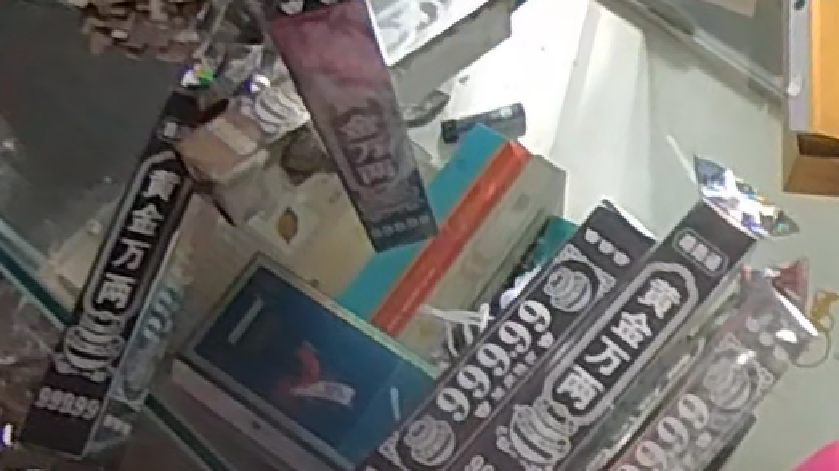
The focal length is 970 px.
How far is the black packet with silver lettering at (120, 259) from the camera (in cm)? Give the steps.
Endpoints: (197, 98), (43, 449)
Physical size ≈ 22.9 cm
Size in the image = √((197 − 43)² + (449 − 98)²) = 383 px
Distance = focal length × physical size / size in the image = 970 × 22.9 / 383 = 58.0 cm
